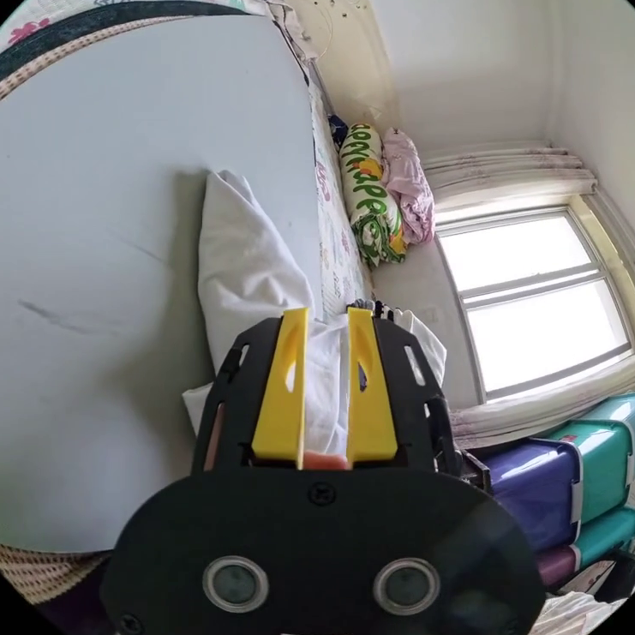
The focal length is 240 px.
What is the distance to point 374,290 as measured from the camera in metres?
2.121

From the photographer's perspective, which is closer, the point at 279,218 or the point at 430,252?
the point at 279,218

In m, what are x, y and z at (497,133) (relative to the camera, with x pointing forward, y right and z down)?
(1.986, 2.314, -2.372)

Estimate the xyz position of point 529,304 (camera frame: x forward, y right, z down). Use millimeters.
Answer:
(1778, 2046, -103)

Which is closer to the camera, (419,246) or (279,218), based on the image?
(279,218)

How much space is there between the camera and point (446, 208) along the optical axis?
2102 millimetres

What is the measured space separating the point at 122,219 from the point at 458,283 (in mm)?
2572

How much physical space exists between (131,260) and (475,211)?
290.9 centimetres

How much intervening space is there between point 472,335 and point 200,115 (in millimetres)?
2098

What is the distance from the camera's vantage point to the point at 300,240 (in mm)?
495

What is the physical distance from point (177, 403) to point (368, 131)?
8.251 ft

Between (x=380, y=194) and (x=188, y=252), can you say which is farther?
(x=380, y=194)

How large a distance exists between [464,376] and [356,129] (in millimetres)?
2367

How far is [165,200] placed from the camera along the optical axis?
184mm

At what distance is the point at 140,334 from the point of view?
15.3 cm

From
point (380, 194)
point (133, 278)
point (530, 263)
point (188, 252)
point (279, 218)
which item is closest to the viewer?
point (133, 278)

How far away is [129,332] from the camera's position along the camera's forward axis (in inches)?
5.70

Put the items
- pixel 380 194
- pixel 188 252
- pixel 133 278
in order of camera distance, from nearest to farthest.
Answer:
pixel 133 278, pixel 188 252, pixel 380 194

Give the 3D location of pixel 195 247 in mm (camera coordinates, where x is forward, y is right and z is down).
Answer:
(219, -123, -69)

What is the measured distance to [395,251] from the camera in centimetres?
196.9

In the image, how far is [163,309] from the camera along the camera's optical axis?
17.6 centimetres

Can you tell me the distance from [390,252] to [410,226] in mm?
285

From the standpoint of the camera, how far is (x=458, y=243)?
233.3 cm
